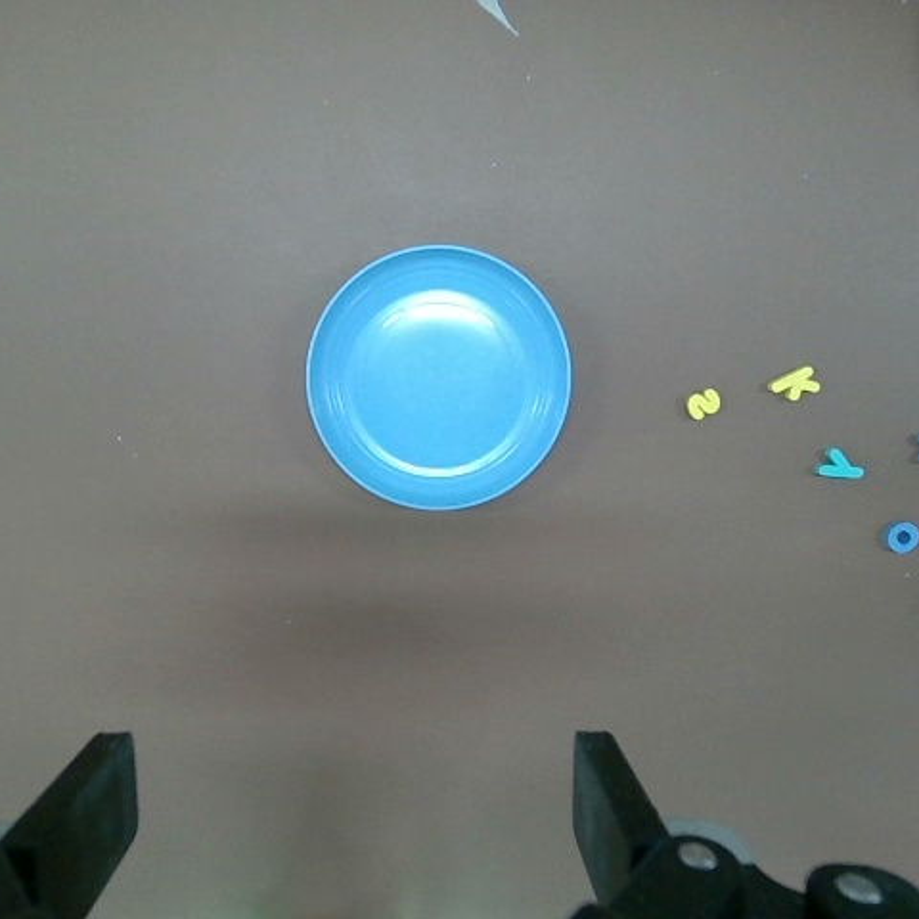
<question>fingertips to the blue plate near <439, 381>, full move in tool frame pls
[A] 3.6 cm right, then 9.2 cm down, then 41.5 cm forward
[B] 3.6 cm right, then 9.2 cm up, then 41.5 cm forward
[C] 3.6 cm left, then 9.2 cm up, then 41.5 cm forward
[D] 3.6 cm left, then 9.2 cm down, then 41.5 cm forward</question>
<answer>[B]</answer>
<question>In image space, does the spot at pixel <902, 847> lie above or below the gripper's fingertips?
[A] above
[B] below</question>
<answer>[B]</answer>
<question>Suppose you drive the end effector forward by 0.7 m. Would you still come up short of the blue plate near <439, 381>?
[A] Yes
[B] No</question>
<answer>[B]</answer>
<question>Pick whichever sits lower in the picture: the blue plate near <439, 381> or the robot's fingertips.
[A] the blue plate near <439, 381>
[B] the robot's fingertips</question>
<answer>[B]</answer>
